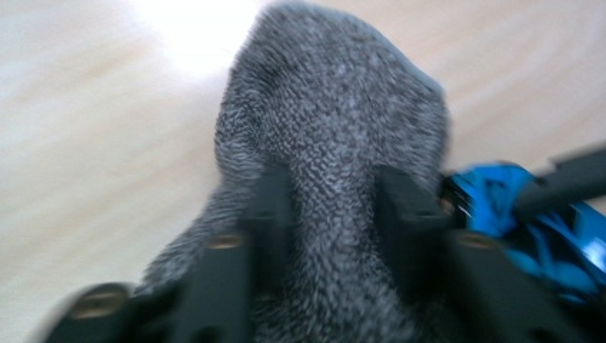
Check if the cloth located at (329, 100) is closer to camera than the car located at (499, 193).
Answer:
Yes
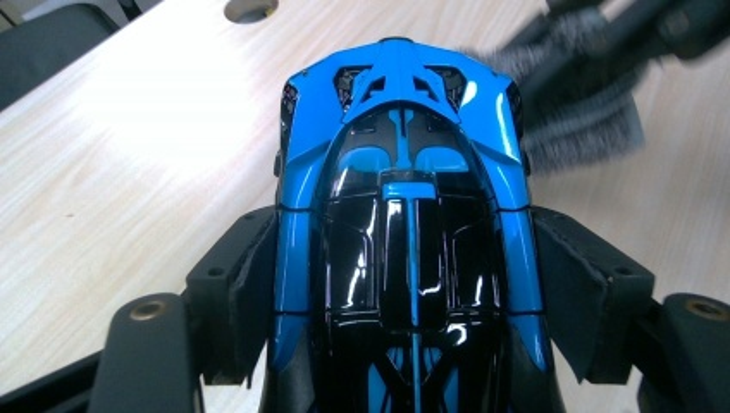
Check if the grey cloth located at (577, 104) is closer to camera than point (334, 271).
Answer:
No
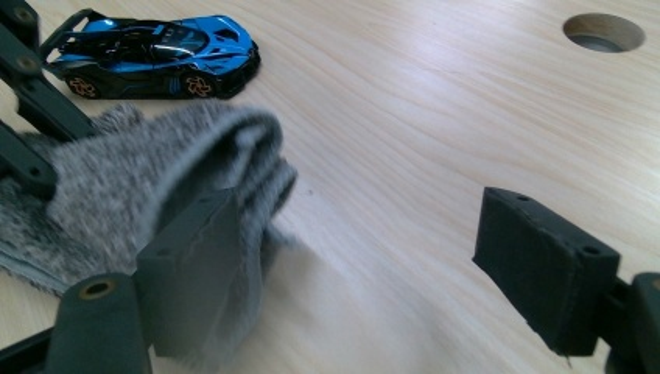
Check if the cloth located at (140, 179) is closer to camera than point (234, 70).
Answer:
Yes
